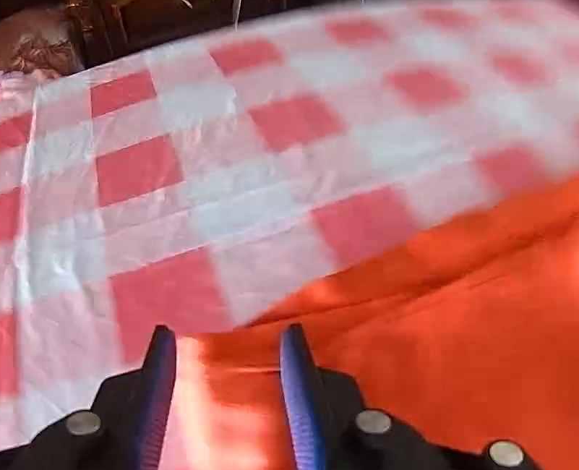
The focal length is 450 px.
Operator: what depth is the spot at column 160, row 158 at
Reply in plain English.
Robot: It's about 289 millimeters away.
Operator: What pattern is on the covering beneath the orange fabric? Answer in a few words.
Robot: Red and white checks
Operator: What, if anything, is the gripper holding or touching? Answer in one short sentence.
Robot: Its fingers are apart over the edge of an orange cloth, and it doesn't clearly have a grip on anything.
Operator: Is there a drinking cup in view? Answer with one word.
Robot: No
